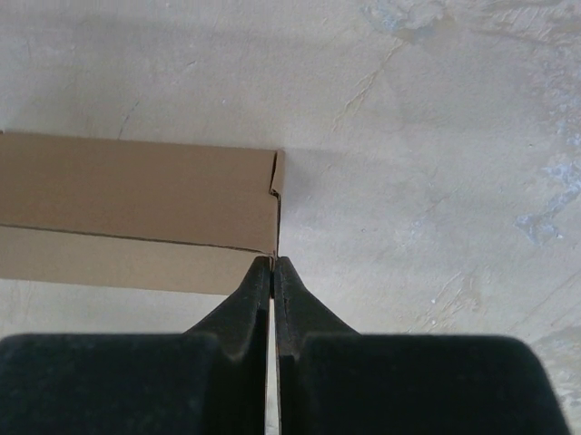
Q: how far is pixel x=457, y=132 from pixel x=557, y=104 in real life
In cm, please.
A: 6.0 cm
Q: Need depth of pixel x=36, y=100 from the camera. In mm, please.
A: 238 mm
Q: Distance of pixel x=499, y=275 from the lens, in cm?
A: 28.6 cm
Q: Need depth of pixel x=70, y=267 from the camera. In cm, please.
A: 16.3 cm
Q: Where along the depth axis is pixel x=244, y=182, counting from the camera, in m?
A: 0.203 m
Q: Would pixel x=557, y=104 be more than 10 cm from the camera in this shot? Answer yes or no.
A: yes
